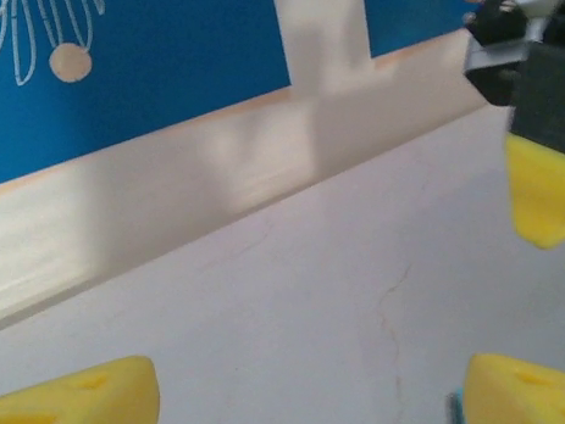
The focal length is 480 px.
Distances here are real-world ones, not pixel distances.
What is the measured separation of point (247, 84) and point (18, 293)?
327 millimetres

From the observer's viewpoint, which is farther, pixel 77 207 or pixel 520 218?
pixel 77 207

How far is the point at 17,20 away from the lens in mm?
427

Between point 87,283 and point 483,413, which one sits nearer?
point 483,413

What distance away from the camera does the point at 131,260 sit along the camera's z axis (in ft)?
1.784

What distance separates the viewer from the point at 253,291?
44.0 cm

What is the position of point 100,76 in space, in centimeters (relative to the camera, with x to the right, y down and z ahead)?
(-17.8, -13.4, 47.3)

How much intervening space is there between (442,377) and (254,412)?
12.6 centimetres

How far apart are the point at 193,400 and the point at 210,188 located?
27.7 cm

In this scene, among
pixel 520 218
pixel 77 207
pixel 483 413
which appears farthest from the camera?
pixel 77 207

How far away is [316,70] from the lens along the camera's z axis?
1.931 ft

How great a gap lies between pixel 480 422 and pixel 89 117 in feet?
1.557

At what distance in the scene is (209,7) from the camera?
1.649 ft

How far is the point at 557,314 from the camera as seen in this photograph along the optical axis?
0.335 meters

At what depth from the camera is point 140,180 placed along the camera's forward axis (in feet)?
1.719

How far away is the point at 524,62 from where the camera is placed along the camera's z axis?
0.528 ft

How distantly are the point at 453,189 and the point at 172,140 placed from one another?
31.5 cm

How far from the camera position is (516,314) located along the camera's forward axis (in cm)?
34.5

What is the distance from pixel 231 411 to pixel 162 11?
38.1 centimetres

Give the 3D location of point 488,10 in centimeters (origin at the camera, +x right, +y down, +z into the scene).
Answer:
(9.7, -9.5, 21.8)

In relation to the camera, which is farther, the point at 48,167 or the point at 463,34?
the point at 463,34

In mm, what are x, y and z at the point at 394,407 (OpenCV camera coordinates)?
(71, 123, 300)

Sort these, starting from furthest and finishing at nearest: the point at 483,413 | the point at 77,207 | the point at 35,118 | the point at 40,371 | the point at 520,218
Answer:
the point at 77,207 → the point at 35,118 → the point at 40,371 → the point at 520,218 → the point at 483,413
